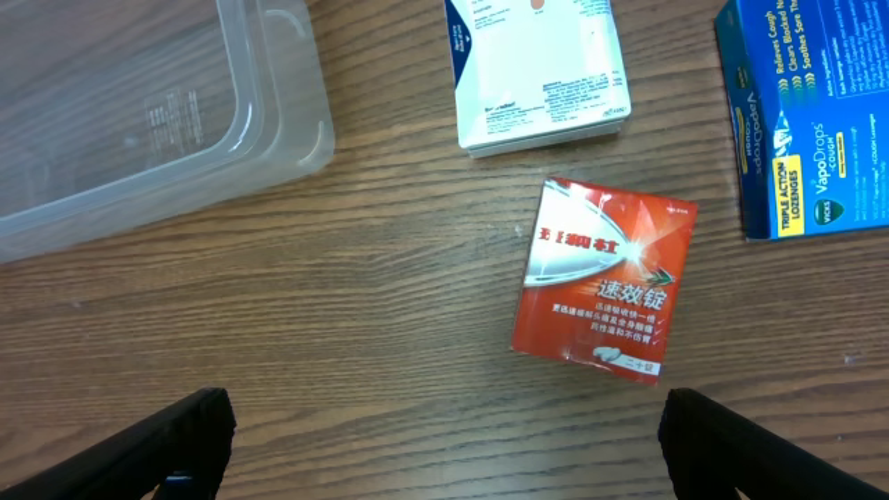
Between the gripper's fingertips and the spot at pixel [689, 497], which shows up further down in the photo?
The spot at pixel [689, 497]
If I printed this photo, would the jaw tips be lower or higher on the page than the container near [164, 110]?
Lower
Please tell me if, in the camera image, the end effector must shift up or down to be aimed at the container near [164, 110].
Up
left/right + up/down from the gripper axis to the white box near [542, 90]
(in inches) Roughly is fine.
2 in to the right, 2 in up
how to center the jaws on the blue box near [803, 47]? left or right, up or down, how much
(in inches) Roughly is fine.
6 in to the right, 3 in up
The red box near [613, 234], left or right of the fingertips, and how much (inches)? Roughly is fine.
3 in to the right
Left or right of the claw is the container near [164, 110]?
Left
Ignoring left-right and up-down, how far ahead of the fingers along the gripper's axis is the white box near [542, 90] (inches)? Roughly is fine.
6 in
